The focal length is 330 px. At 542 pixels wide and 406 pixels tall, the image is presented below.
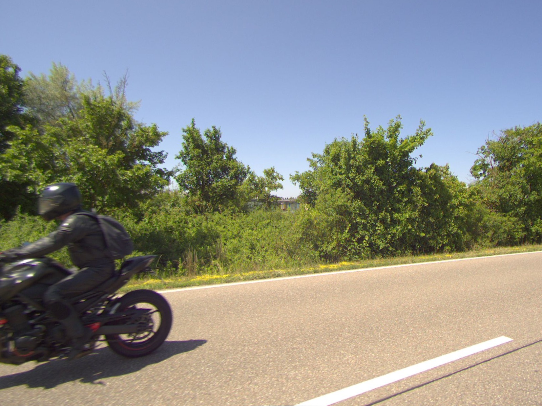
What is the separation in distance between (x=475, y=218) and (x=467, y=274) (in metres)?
9.40

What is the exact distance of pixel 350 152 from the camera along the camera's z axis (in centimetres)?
1174

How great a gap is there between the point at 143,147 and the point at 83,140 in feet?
5.52

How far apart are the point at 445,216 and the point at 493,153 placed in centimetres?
671

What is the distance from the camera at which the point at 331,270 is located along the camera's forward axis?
7489mm

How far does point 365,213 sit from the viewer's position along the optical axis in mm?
11611

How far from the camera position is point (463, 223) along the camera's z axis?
14.3 m

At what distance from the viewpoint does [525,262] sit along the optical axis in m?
8.82

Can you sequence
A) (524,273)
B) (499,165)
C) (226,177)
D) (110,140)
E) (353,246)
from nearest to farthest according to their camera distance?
1. (524,273)
2. (110,140)
3. (353,246)
4. (226,177)
5. (499,165)

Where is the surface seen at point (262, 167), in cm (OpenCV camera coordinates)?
(-62, -246, 2452)

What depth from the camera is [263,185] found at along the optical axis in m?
24.5

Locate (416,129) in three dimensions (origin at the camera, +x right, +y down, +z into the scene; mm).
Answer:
(5629, -2721, 12662)

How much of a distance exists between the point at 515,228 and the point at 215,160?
48.3 ft

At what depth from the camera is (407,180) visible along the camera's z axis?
12889 mm

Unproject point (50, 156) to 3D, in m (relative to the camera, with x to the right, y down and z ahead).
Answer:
(-6.06, -1.22, 9.51)

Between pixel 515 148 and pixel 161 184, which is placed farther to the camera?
pixel 515 148

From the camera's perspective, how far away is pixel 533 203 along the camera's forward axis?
16.7 m

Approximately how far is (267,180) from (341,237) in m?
12.7

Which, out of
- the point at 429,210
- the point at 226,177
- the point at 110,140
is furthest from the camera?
the point at 226,177

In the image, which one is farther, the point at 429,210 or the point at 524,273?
the point at 429,210

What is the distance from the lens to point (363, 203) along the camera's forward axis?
11.9 metres

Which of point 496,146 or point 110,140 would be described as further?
point 496,146

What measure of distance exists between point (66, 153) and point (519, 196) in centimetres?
1992
